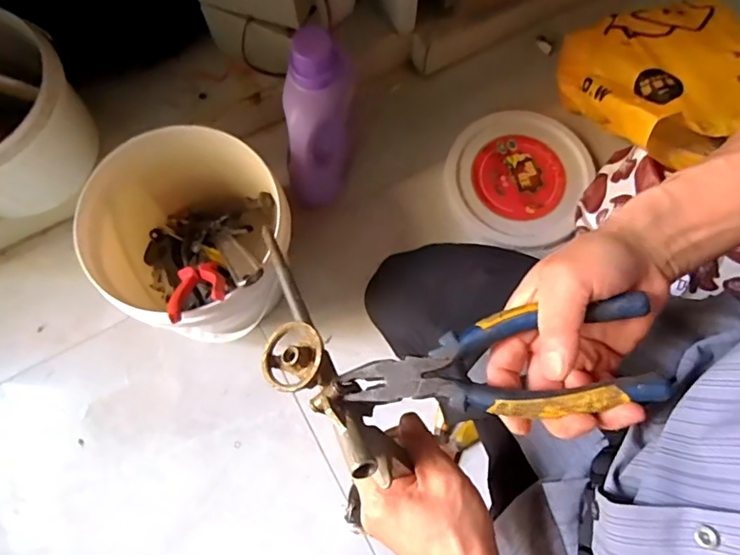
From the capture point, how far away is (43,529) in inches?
27.32

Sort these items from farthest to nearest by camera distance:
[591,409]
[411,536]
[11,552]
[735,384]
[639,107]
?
[11,552] > [639,107] > [411,536] > [591,409] > [735,384]

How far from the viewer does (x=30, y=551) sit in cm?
68.6

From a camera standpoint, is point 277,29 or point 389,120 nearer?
point 277,29

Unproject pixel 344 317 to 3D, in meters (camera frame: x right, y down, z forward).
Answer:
(-0.035, 0.057, 0.742)

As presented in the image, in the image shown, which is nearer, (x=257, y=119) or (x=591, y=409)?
(x=591, y=409)

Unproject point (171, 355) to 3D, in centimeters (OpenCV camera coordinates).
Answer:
(-27.8, 11.0, 73.8)

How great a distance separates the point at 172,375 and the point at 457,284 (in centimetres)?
42.5

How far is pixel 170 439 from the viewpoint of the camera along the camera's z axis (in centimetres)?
72.1

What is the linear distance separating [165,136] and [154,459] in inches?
16.84

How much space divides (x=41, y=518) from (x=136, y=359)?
23.3 centimetres

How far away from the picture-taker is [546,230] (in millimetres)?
774

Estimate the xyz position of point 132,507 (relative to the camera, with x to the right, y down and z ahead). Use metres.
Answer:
(-0.315, 0.305, 0.700)

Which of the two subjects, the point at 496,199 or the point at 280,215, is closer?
the point at 280,215

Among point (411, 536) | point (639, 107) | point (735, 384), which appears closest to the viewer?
point (735, 384)

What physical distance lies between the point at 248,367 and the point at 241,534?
0.710 feet

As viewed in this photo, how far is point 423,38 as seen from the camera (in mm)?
806

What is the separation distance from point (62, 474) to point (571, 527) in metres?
0.66

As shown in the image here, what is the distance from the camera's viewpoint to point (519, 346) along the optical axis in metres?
0.35

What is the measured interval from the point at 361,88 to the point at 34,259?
553mm

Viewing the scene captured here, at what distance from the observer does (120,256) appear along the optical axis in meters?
0.67

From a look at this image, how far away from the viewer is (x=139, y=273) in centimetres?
70.1

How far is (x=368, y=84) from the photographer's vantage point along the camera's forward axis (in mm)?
805
